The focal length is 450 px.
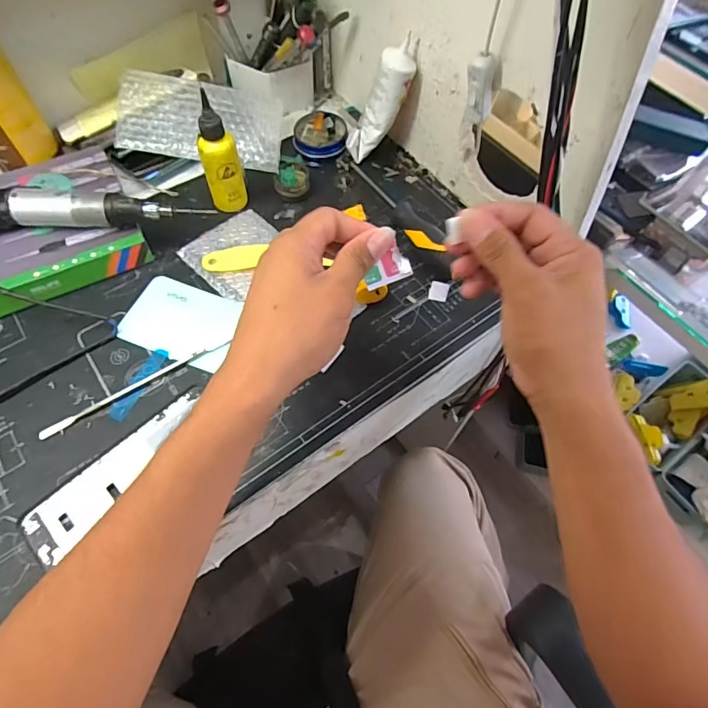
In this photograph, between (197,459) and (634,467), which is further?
(634,467)

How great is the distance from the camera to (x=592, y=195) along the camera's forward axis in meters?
0.372

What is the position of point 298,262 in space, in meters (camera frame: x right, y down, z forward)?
(-0.034, -0.055, 0.272)

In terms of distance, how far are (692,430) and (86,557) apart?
38.20 inches

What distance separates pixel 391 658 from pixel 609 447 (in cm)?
34.0

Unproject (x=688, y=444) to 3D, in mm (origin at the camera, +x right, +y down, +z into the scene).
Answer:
(589, 159, 794)

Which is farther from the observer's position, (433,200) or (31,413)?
(433,200)

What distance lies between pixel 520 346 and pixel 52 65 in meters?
0.562

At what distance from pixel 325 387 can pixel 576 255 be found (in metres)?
0.218

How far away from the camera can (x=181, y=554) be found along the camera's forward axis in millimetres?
255

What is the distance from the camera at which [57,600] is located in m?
0.228

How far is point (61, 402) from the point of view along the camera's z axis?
0.375m

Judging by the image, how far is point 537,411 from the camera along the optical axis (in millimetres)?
308

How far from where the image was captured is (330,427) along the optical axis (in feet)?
1.221

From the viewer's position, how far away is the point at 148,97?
47.9 centimetres

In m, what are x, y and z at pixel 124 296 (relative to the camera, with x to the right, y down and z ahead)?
(-0.219, -0.054, 0.429)

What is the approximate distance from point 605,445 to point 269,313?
219 millimetres

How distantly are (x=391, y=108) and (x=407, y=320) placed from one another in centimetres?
22.4

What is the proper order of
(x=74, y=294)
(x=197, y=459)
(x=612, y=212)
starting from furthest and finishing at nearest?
(x=612, y=212), (x=74, y=294), (x=197, y=459)

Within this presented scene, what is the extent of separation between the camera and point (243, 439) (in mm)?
264

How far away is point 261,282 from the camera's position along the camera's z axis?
0.899 feet

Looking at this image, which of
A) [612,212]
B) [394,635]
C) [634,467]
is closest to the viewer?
[634,467]
